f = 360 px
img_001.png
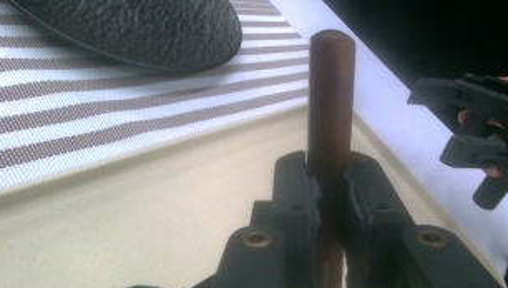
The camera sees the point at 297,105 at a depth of 35.2 cm.
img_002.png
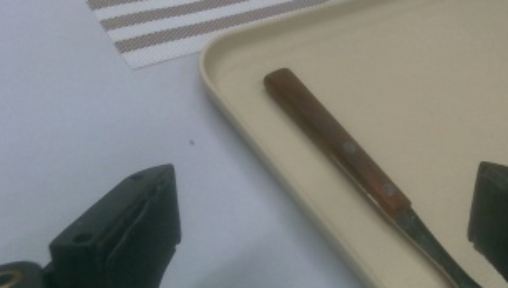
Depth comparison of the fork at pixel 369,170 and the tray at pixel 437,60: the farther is the tray.
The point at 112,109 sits 18.7 cm from the camera.
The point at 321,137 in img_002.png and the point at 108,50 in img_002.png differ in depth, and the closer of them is the point at 321,137 in img_002.png.
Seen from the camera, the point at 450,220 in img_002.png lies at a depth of 15.9 cm.
